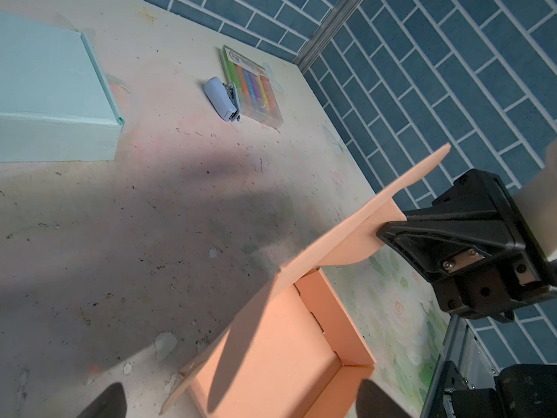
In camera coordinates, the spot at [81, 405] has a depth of one hundred forty-three millimetres.
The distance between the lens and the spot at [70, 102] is two hundred two millimetres.
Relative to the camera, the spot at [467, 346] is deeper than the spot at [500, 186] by three hundred seventy-one millimetres.
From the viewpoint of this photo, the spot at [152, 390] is one hundred seventy-five millimetres away.
